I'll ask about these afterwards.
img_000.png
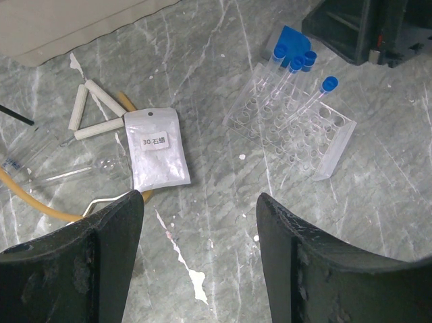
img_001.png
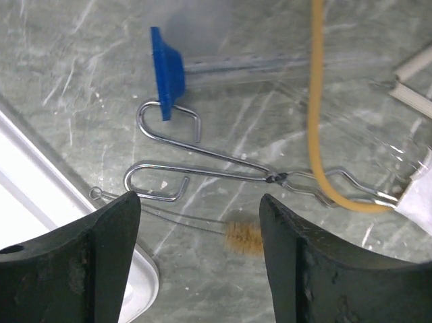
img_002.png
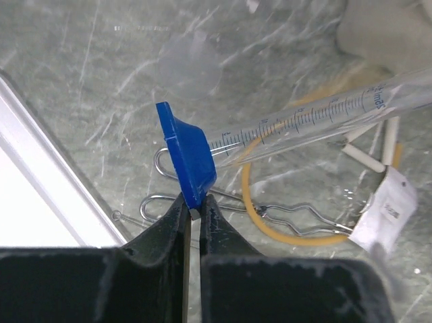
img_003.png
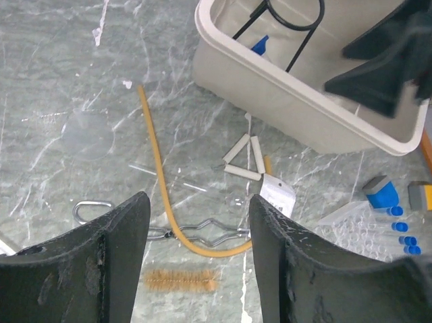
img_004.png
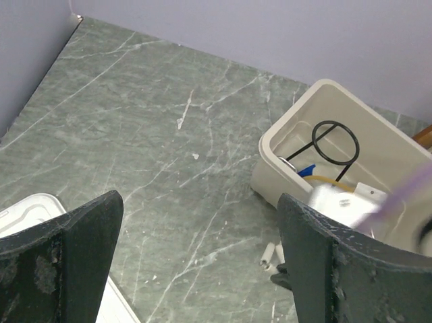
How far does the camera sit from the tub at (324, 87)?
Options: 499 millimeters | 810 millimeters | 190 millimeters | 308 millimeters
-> 499 millimeters
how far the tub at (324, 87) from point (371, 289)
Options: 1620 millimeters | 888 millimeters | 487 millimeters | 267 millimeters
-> 487 millimeters
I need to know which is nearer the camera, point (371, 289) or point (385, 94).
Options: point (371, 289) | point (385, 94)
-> point (371, 289)
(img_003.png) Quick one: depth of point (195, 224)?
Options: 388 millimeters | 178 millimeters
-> 388 millimeters
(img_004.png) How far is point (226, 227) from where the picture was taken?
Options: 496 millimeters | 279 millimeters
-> 496 millimeters
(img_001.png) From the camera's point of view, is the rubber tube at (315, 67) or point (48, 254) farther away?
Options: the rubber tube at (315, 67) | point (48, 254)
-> the rubber tube at (315, 67)
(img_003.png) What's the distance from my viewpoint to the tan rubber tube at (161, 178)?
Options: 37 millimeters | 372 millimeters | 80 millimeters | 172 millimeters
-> 372 millimeters
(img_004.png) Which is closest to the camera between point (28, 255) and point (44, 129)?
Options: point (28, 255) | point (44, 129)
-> point (28, 255)
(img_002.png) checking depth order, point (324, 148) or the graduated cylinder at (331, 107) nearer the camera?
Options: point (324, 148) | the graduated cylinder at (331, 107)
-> the graduated cylinder at (331, 107)
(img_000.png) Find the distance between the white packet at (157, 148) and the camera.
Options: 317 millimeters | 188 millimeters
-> 317 millimeters
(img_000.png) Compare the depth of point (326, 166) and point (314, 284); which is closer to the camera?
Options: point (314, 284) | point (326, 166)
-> point (314, 284)
